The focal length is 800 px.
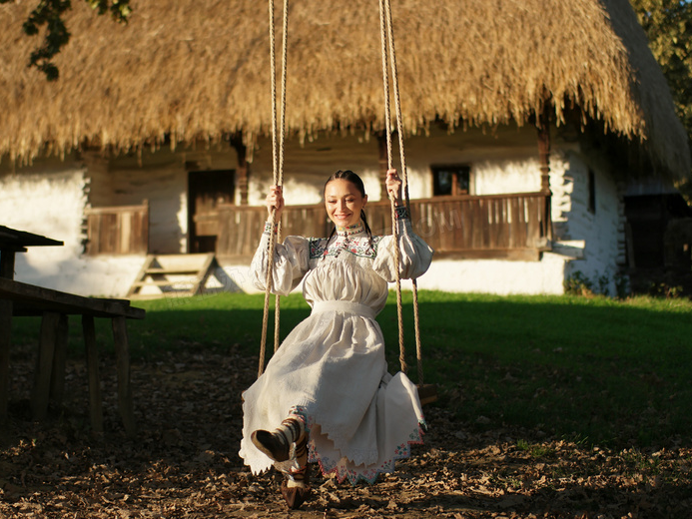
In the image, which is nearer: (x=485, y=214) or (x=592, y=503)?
(x=592, y=503)

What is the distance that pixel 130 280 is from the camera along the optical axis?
43.3 feet

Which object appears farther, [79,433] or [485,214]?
[485,214]

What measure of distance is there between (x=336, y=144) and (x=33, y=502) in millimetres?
10369

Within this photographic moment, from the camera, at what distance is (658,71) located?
48.5 feet

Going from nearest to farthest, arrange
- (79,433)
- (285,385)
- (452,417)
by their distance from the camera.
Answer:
(285,385) → (79,433) → (452,417)

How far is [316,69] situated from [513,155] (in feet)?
11.3

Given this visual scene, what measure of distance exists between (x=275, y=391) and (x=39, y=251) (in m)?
11.3

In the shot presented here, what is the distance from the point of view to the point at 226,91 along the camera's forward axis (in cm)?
1227

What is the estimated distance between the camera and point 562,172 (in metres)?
12.5

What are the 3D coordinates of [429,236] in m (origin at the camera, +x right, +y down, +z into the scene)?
(1.27, -0.36, 12.21)

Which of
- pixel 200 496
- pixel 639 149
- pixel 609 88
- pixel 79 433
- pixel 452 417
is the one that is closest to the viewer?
pixel 200 496

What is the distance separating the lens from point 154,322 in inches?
330

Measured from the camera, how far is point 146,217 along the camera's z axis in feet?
43.2

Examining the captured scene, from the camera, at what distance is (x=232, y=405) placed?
6053 mm

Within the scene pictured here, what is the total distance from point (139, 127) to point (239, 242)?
2.37 metres

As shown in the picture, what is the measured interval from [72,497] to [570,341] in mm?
5441

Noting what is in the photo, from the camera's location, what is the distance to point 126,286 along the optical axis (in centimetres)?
1323

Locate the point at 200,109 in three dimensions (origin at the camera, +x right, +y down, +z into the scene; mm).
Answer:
(-2222, -2290, 12157)

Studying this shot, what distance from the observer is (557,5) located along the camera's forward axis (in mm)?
11915

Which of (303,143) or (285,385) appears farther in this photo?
(303,143)

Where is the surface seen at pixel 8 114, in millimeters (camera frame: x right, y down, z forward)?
(-5439, -2342, 12790)

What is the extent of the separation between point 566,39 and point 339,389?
9216mm
